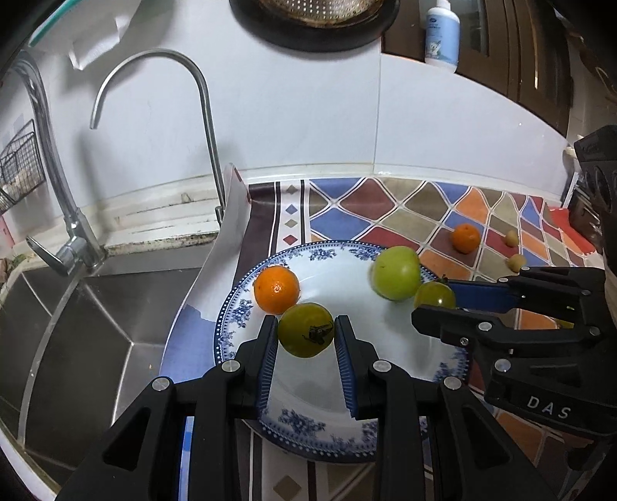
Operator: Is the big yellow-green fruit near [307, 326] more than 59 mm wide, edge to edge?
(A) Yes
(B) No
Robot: B
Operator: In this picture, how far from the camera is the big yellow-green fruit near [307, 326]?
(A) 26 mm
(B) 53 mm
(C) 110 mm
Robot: C
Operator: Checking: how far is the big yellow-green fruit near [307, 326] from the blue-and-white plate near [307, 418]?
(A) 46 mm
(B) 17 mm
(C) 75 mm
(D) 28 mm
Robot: C
